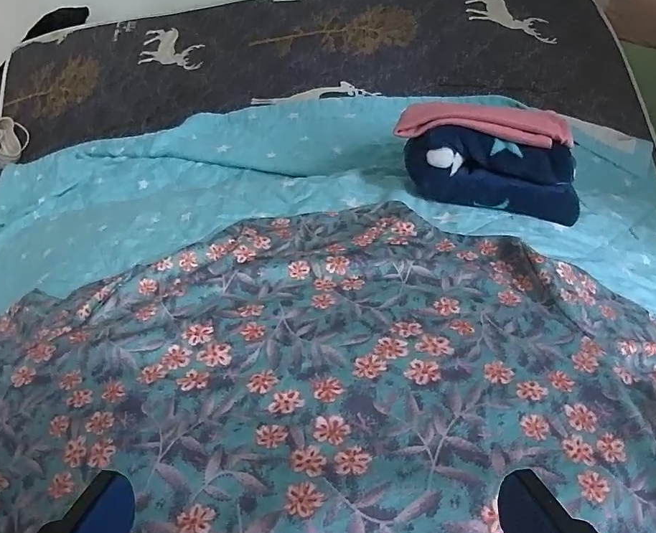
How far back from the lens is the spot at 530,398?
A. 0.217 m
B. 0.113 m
A.
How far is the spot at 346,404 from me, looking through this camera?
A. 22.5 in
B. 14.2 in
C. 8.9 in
C.
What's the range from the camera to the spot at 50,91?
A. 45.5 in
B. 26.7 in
A.
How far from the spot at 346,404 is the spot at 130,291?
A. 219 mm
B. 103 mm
A.
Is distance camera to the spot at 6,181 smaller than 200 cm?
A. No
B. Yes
B.
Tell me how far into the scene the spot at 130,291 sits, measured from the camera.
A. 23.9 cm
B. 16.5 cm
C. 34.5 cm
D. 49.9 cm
C.
